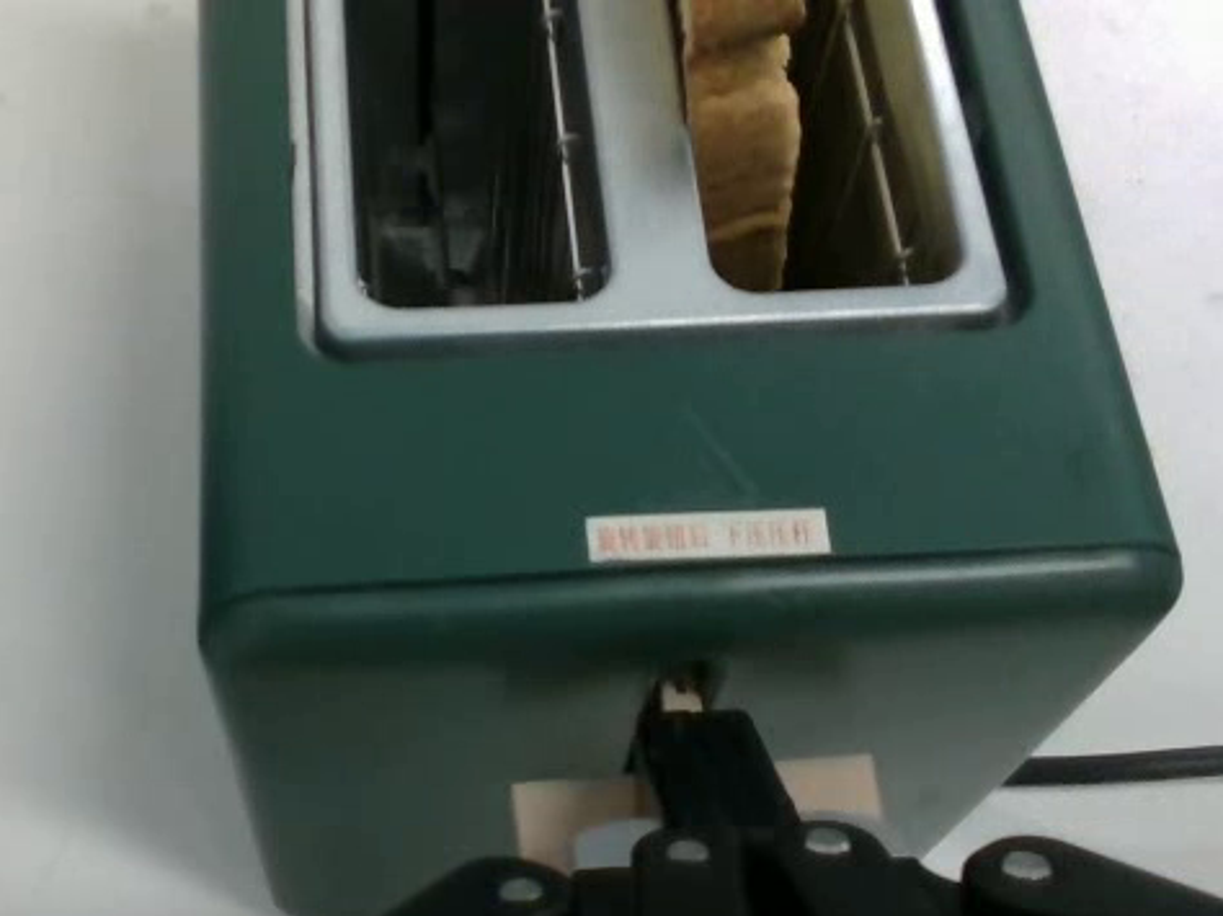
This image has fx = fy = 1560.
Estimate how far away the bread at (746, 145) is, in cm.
22.1
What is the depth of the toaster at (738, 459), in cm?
20.0
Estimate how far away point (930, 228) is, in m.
0.222
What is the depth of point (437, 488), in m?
0.196
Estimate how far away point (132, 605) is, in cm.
36.2
